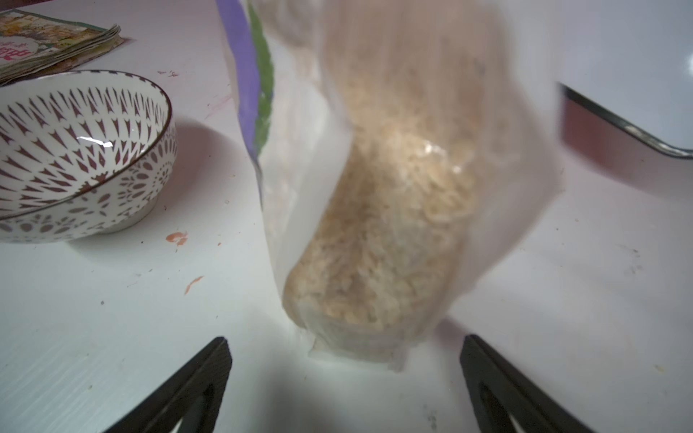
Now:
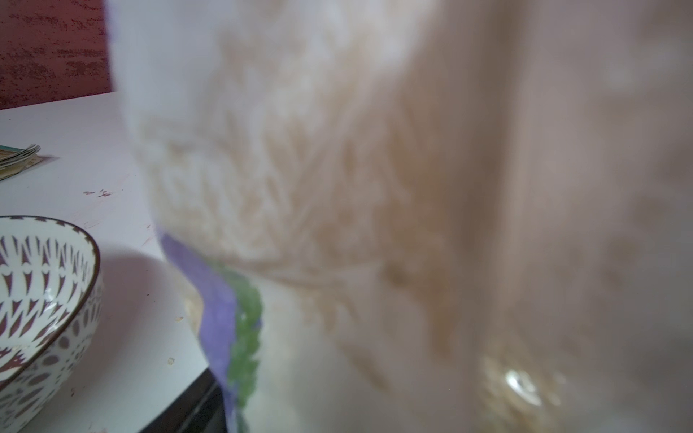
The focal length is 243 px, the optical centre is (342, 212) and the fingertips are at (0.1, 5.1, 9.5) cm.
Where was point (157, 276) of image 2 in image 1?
[216, 143]
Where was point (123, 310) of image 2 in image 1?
[193, 163]
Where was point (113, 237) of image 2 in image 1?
[182, 111]
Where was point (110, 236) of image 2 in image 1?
[180, 109]
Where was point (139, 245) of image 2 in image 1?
[202, 119]
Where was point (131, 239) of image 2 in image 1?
[196, 114]
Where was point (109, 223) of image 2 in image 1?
[178, 99]
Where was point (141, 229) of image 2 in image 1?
[203, 106]
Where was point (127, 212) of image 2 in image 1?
[191, 91]
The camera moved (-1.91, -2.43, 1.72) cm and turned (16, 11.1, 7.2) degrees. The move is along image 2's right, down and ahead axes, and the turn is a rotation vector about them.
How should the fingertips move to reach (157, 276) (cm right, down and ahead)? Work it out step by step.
In image 1: (216, 143)
Lens distortion: small, but non-square pixels can throw off triangulation
Estimated depth ~ 17.3 cm
Right of the camera ~ -13.1 cm
Down from the camera ~ 4.2 cm
From the fingertips = (right, down, depth) - fingertips = (-13.1, 4.2, 17.3) - (0.1, 5.1, 9.5) = (-13.2, -0.9, 7.8) cm
Between the fingers? no
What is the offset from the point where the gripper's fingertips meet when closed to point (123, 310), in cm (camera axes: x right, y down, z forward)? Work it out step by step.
In image 1: (193, 163)
Lens distortion: small, but non-square pixels can throw off triangulation
Estimated depth ~ 15.2 cm
Right of the camera ~ -13.7 cm
Down from the camera ~ 5.7 cm
From the fingertips = (right, down, depth) - fingertips = (-13.7, 5.7, 15.2) - (0.1, 5.1, 9.5) = (-13.8, 0.6, 5.7) cm
Between the fingers? no
